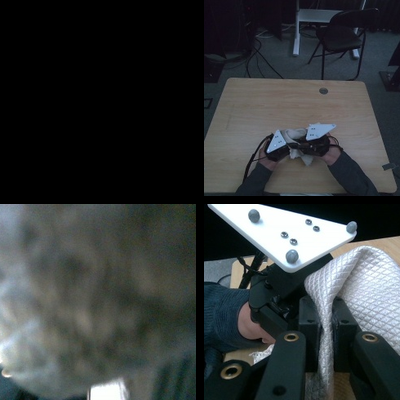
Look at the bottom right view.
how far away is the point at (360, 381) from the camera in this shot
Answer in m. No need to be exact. ~0.07 m
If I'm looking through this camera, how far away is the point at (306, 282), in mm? ~111 mm
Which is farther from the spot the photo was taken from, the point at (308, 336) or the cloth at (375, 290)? The cloth at (375, 290)
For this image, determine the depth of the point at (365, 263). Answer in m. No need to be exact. ~0.11 m
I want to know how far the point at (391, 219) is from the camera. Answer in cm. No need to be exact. ~111 cm
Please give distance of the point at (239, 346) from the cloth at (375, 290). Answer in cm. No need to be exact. ~19 cm
